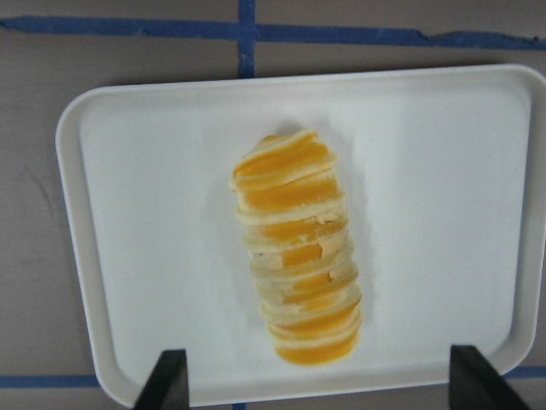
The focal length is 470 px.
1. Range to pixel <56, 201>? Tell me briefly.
Approximately 11.8 in.
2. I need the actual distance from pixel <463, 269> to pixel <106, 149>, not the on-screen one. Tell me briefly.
roughly 9.7 in
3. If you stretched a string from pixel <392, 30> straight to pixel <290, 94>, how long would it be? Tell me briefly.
Just about 2.8 in.
